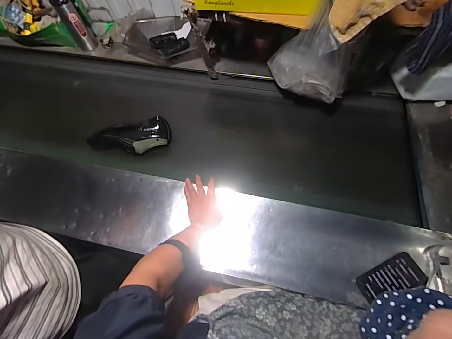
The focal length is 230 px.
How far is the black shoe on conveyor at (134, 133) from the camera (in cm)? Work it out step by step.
Edge pixels: (89, 146), (170, 127)
Physical span across the line of sight ≈ 28.1 cm
Apparent span = √((170 − 89)² + (146 − 127)²) = 83 px
Distance from the camera = focal length × physical span ÷ apparent span = 230 × 28.1 ÷ 83 = 77.9 cm
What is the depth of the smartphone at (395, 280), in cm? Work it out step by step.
Edge pixels: (363, 296), (418, 265)
Physical span across the line of sight ≈ 15.5 cm
Apparent span = √((418 − 363)² + (296 − 265)²) = 63 px
Distance from the camera = focal length × physical span ÷ apparent span = 230 × 15.5 ÷ 63 = 56.6 cm
